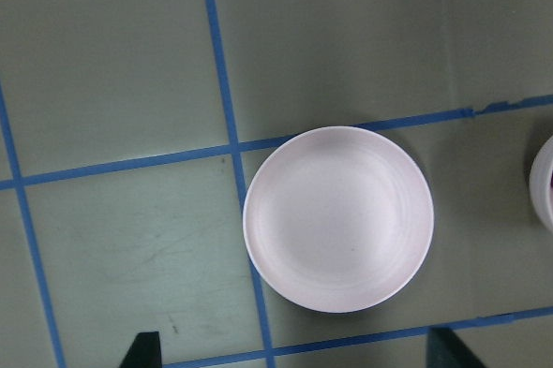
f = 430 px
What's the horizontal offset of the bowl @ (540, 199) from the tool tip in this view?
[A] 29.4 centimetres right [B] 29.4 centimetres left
A
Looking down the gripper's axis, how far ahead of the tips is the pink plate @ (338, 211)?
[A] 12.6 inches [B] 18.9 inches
A
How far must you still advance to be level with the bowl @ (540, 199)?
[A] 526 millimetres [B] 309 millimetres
B
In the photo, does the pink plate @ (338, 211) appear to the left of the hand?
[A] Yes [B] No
B
